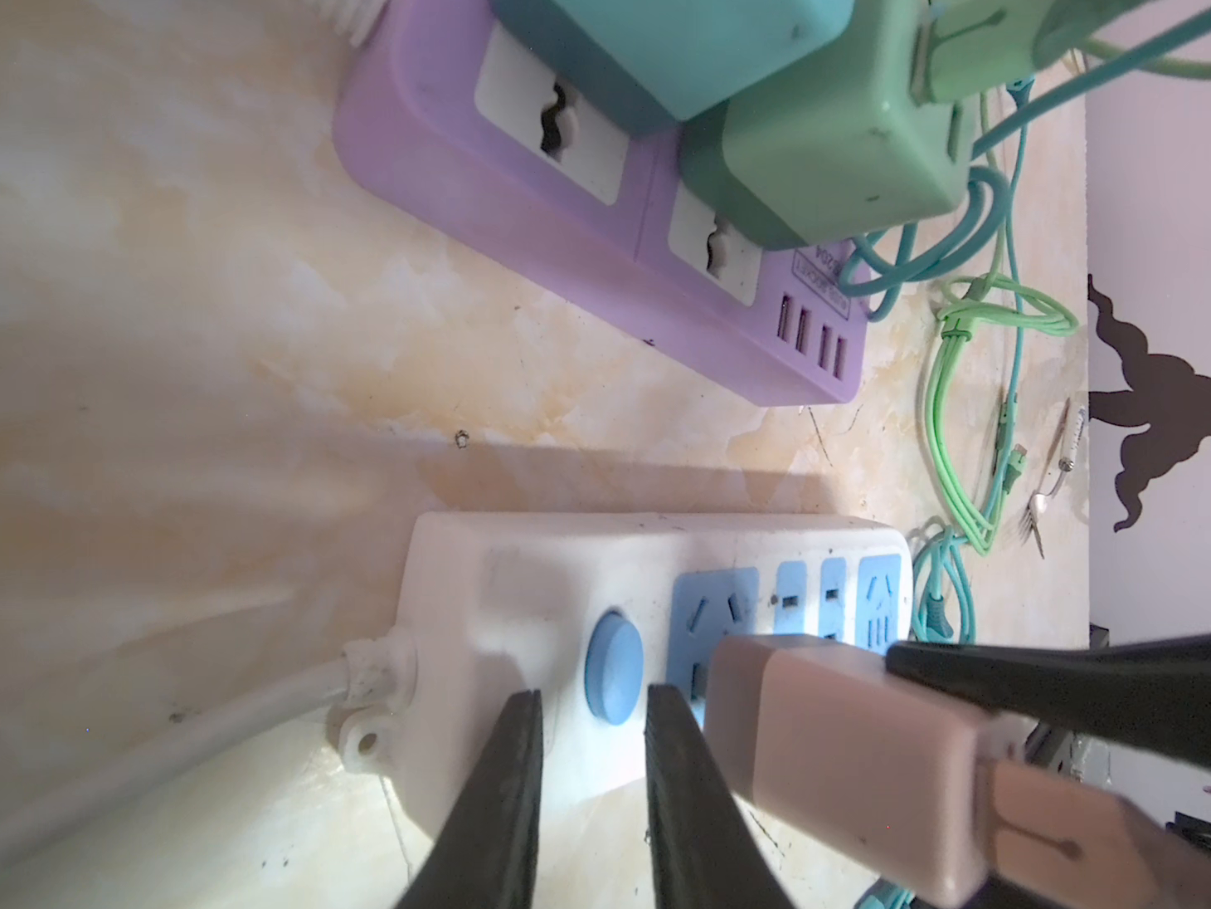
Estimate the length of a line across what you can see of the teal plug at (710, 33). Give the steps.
Physical span ~ 5.3 cm
Endpoints: (512, 33), (839, 33)
Span in the image = 839 - 512 = 327 px
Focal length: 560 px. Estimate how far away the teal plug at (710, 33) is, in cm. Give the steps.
Depth = focal length * physical span / span in the image = 560 * 5.3 / 327 = 9.1 cm
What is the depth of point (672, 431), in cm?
16.9
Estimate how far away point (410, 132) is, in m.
0.092
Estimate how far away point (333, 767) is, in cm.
10.8
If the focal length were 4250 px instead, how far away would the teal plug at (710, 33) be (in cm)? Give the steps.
Depth = focal length * physical span / span in the image = 4250 * 5.3 / 327 = 68.9 cm
